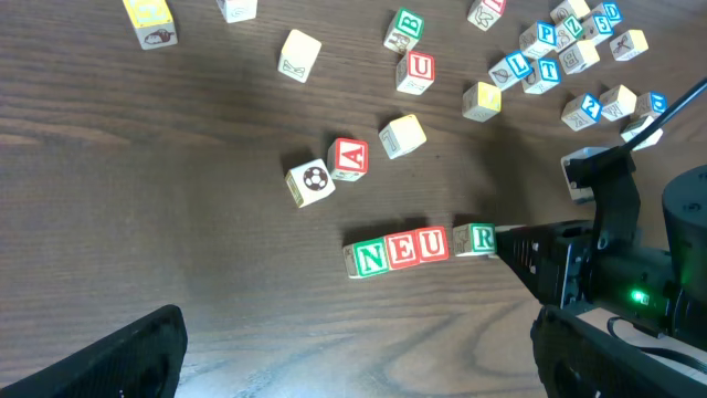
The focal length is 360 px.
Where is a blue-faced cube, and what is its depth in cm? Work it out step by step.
Position in the image: (544, 79)
Edges: (541, 59), (541, 93)
Size in the image = 93 − 59 = 34 px
Physical size ≈ 4.1 cm
Depth = focal length × physical size ÷ size in the image = 360 × 4.1 ÷ 34 = 43.4 cm
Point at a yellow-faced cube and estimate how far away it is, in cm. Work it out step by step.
Position in the image: (482, 95)
Edges: (480, 120), (483, 82)
Size in the image = √((483 − 480)² + (120 − 82)²) = 38 px
Physical size ≈ 4.1 cm
Depth = focal length × physical size ÷ size in the image = 360 × 4.1 ÷ 38 = 38.8 cm
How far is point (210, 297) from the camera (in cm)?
28.5
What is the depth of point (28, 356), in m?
0.241
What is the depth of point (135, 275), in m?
0.271
